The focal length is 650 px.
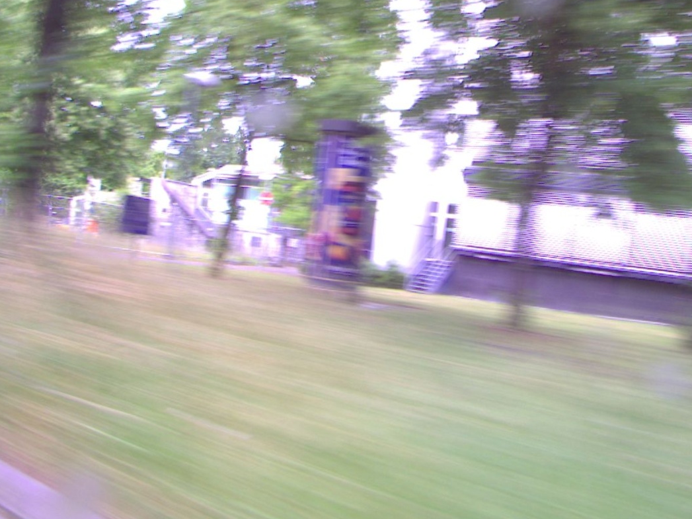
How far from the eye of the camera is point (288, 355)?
419 cm

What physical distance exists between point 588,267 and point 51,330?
24.6 meters

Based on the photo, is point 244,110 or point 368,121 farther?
point 244,110

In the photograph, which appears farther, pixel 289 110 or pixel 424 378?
pixel 289 110

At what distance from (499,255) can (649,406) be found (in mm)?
23870

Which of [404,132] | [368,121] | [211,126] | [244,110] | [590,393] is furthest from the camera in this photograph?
[211,126]

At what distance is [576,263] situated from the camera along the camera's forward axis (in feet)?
85.2

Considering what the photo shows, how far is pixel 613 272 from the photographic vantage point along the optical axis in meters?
25.1

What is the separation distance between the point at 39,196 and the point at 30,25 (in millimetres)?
1437

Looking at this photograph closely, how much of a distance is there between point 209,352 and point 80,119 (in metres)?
28.5

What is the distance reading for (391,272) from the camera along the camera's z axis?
29517 millimetres

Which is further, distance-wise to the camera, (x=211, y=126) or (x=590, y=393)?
(x=211, y=126)

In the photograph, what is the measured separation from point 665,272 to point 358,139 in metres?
15.2

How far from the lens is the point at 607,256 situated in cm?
2539

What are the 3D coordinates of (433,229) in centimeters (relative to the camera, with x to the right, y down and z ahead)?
(463, -153, 3387)

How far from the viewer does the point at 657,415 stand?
4.68 meters

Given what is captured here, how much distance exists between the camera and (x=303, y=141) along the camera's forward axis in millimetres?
19975

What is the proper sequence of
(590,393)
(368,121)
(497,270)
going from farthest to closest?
(497,270)
(368,121)
(590,393)

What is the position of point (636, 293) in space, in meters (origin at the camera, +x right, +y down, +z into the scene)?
(11.74, 1.29, 24.94)

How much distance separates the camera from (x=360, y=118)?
15537 mm

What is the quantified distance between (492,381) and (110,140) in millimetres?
30975

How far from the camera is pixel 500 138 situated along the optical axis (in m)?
14.0

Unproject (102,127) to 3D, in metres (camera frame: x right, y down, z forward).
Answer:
(-10.66, -5.65, 31.52)
